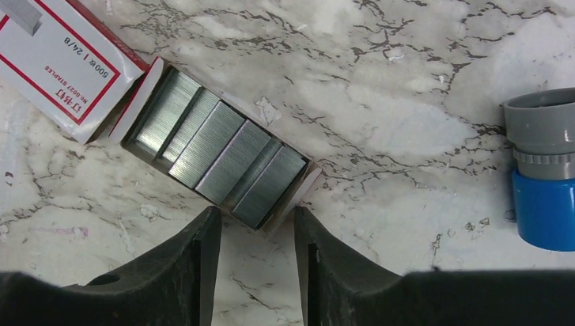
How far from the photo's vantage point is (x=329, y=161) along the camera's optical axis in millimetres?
149

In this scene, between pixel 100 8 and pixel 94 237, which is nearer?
pixel 100 8

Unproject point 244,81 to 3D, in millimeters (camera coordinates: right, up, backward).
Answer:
(-17, 33, -139)

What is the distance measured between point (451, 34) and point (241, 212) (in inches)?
4.43

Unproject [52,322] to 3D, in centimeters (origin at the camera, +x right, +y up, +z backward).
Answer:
(-2.7, -1.8, -3.8)

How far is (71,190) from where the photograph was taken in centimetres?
14.5

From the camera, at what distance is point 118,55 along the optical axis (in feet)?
0.41

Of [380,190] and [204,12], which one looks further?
[380,190]

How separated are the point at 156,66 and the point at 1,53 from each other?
0.181 feet

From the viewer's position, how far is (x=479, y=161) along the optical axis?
0.505 feet

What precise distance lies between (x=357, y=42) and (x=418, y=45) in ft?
0.08

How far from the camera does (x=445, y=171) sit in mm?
154

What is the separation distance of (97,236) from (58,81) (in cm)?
7.0

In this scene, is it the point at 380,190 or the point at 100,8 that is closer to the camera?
the point at 100,8

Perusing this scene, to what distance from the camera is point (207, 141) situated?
0.472ft

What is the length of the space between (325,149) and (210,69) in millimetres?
58

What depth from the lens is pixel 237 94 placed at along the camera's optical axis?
140mm

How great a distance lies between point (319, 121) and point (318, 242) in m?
0.06

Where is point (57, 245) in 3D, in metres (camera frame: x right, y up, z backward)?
(-0.106, -0.038, -0.151)

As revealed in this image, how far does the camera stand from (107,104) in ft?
0.42

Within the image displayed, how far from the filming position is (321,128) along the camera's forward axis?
0.478 ft
